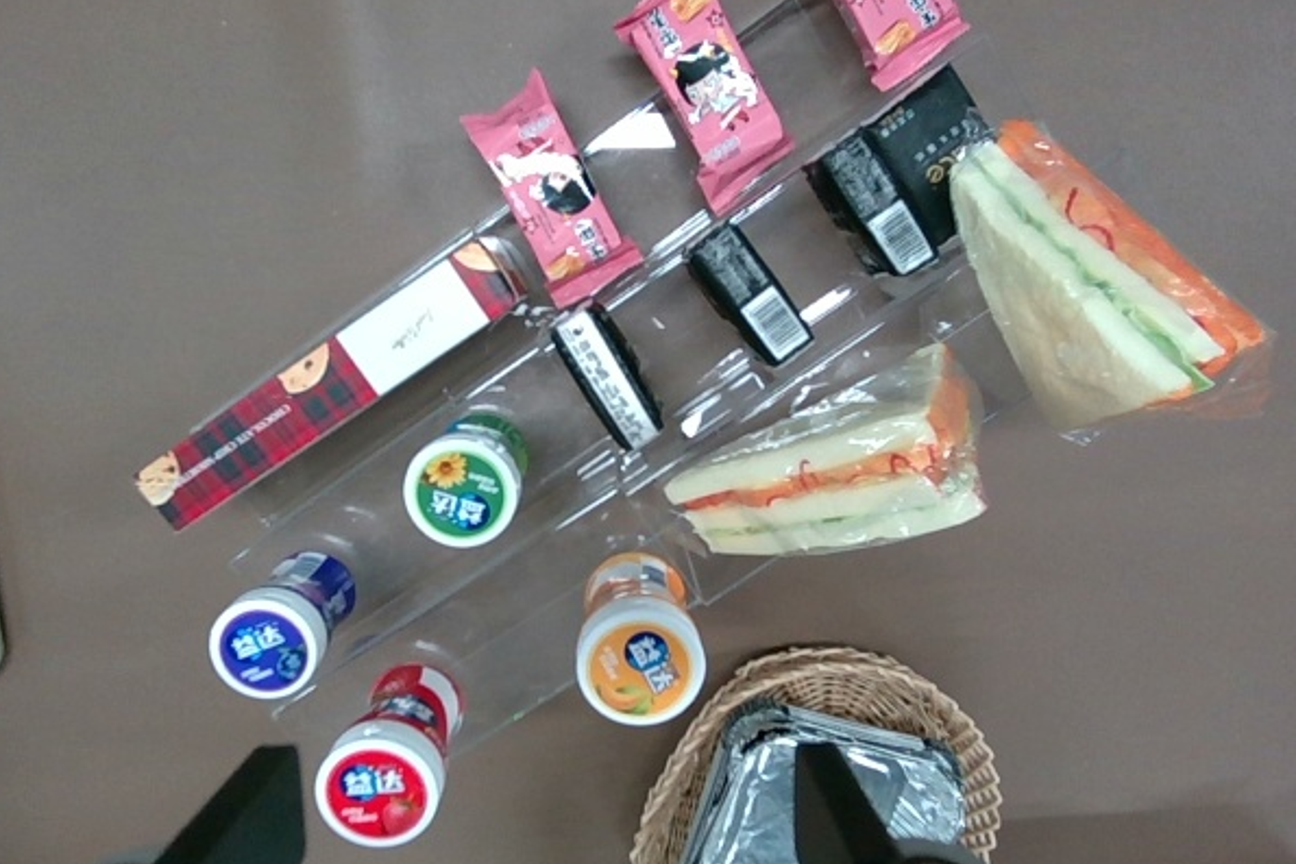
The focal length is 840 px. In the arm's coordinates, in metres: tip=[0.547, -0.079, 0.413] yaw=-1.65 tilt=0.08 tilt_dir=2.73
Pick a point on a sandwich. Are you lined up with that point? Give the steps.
Sandwich: pixel (872, 466)
Going straight down, the gripper lands at: (613, 415)
Offset right in the image ≈ 0.108 m
Offset up in the image ≈ 0.013 m (measured in the arm's xy plane; from this camera angle, the point appears below the landing spot)
Image right, in the arm's axes = (cos(yaw), sin(yaw)) = (cos(-1.65), sin(-1.65)) = (-0.079, -0.997)
Image up, in the arm's axes = (-sin(yaw), cos(yaw)) = (0.997, -0.079)
Move = offset right · image right + offset up · image up = 0.108 · (-0.079, -0.997) + 0.013 · (0.997, -0.079) = (0.004, -0.109) m
Target = tip + move = (0.547, -0.079) + (0.004, -0.109) = (0.551, -0.188) m
Distance to move = √(0.004² + (-0.109)²) = 0.109 m
Lined up (within 0.02 m)? 0.109 ≥ 0.02, so no
